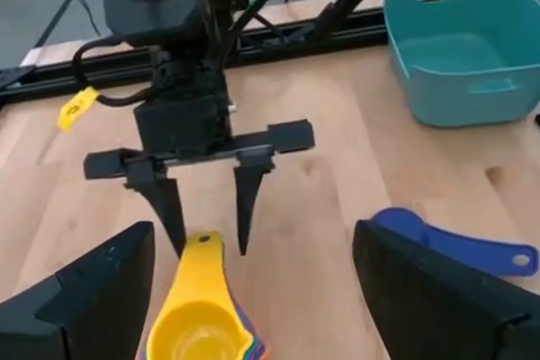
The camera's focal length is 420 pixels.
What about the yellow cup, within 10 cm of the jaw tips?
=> No.
